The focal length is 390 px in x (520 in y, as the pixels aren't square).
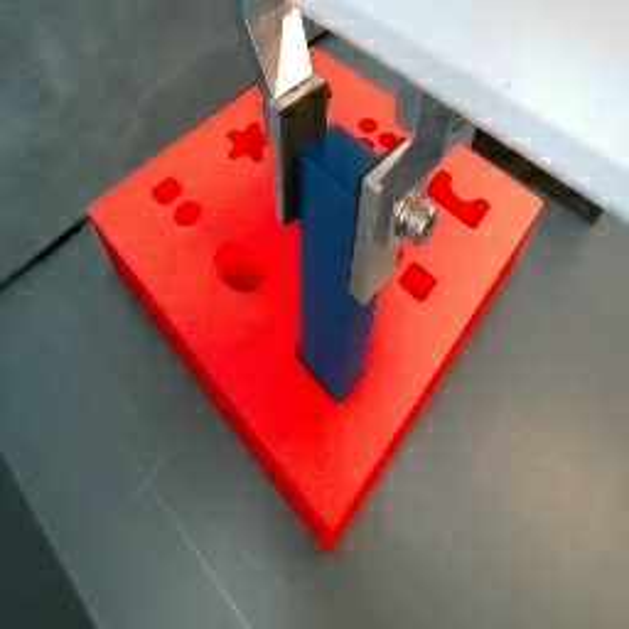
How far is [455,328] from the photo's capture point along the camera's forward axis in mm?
228

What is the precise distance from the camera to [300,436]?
0.198 m

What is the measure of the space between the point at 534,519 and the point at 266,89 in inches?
9.10

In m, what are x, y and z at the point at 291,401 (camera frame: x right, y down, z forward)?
(-0.008, 0.034, 0.206)

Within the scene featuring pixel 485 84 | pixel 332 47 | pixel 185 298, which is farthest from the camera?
pixel 332 47

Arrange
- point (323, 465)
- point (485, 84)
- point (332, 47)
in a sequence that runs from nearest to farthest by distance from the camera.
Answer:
point (485, 84) → point (323, 465) → point (332, 47)

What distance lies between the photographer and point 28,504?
0.227 metres

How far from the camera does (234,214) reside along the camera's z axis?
264 millimetres

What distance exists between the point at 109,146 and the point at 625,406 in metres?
0.425

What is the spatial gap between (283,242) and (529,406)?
0.606ft

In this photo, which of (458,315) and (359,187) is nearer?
(359,187)

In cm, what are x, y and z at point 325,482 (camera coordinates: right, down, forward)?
(0.9, 6.1, 18.8)

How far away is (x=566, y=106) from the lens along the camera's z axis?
0.060m

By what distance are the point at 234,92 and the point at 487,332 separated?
0.300m

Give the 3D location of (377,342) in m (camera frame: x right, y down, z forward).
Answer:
(0.040, 0.011, 0.222)

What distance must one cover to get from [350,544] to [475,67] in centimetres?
20.2

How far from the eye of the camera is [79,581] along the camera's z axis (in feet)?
0.693

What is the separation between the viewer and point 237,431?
0.789 feet

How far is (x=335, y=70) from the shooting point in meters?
0.342

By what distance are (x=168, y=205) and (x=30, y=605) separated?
0.186 meters

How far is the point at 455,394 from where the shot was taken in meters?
0.261

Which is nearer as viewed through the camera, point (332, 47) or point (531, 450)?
point (531, 450)

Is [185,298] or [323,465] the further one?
[185,298]
